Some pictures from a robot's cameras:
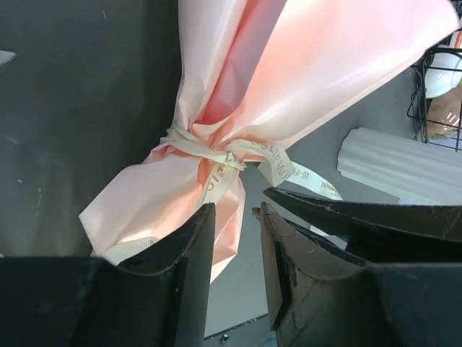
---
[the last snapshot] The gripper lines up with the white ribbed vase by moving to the right.
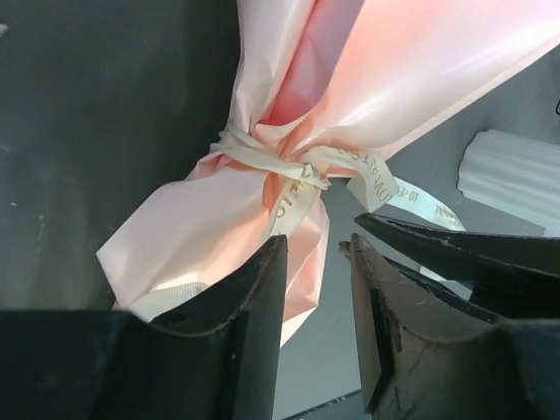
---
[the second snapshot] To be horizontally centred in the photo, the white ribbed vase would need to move left.
